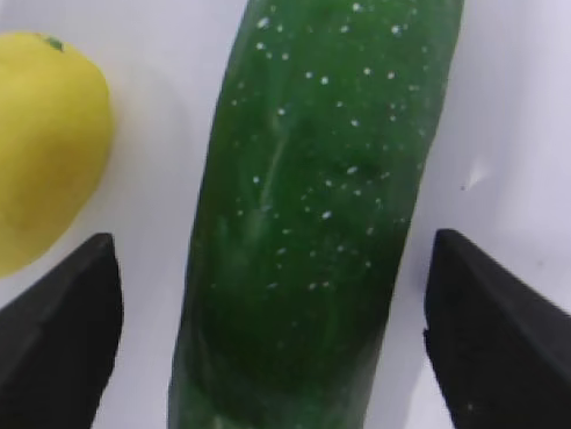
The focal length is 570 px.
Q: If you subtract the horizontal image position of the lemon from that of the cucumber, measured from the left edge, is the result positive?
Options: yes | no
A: yes
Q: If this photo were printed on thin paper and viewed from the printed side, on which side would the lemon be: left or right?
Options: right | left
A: left
